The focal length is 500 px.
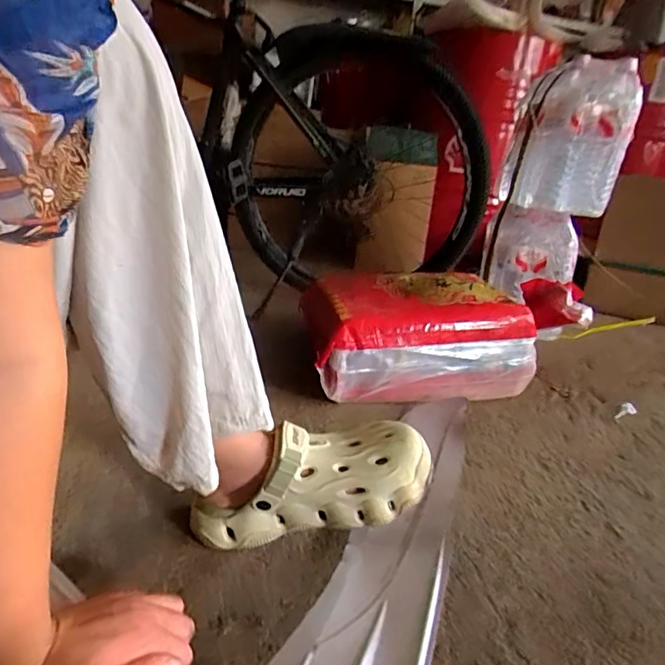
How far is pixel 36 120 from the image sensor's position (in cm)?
21.2

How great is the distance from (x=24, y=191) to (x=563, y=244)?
123.2 cm

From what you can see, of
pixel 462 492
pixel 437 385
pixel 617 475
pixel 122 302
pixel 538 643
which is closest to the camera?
pixel 122 302

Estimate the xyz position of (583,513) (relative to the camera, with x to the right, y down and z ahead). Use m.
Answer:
(0.334, 0.240, 0.658)

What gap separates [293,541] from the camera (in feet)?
1.848

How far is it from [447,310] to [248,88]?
28.71 inches

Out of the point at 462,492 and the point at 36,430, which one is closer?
the point at 36,430

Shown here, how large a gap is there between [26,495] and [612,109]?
3.900 ft

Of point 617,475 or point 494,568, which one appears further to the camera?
point 617,475

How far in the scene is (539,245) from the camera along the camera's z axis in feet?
4.013

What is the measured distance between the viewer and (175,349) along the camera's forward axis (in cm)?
35.5

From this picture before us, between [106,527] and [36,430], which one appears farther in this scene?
[106,527]

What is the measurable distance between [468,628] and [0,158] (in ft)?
1.716

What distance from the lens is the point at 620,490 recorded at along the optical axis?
0.705m

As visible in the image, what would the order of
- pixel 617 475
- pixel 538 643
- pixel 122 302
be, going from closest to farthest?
pixel 122 302 < pixel 538 643 < pixel 617 475

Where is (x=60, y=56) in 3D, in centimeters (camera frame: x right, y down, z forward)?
(-11.6, -11.8, 21.1)

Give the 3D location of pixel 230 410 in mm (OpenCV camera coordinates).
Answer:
(-82, 63, 398)

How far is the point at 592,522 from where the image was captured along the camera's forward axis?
0.639 metres

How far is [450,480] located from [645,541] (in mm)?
246

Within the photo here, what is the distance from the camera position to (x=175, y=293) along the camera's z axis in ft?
1.103

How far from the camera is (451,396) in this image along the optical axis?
0.896 metres

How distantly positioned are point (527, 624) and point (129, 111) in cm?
55.7

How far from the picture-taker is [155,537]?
54.5cm
